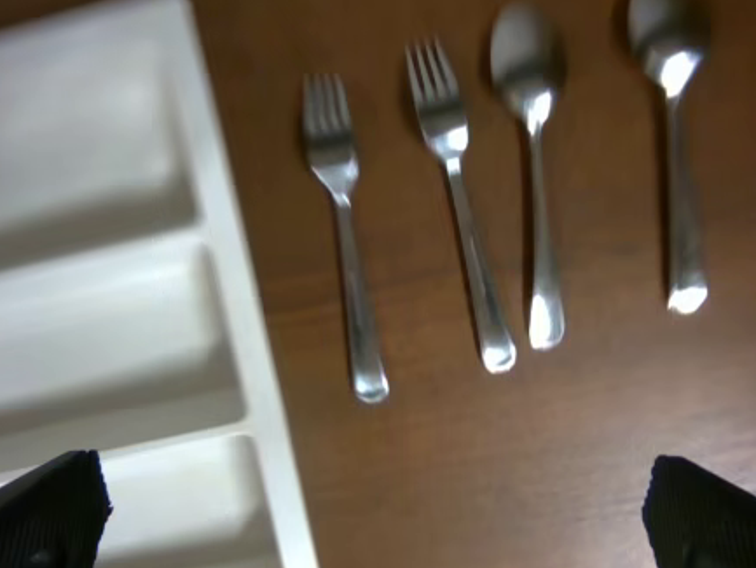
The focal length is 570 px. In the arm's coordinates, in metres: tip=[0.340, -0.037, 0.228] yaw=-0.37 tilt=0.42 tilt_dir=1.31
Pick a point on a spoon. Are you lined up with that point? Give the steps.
Spoon: at (528, 60)
Spot straight below the gripper: (392, 329)
Gap right in the image ≈ 0.075 m
Gap up in the image ≈ 0.151 m
Image right, in the arm's axes = (cos(yaw), sin(yaw)) = (cos(-0.37), sin(-0.37)) = (0.932, -0.362)
Image up, in the arm's axes = (-sin(yaw), cos(yaw)) = (0.362, 0.932)
Move = gap right × image right + gap up × image up = 0.075 × (0.932, -0.362) + 0.151 × (0.362, 0.932) = (0.125, 0.114) m
Goal = tip + move = (0.340, -0.037) + (0.125, 0.114) = (0.465, 0.077) m
Length of the move = √(0.125² + 0.114²) = 0.169 m
Lined up (within 0.02 m)? 0.169 ≥ 0.02, so no
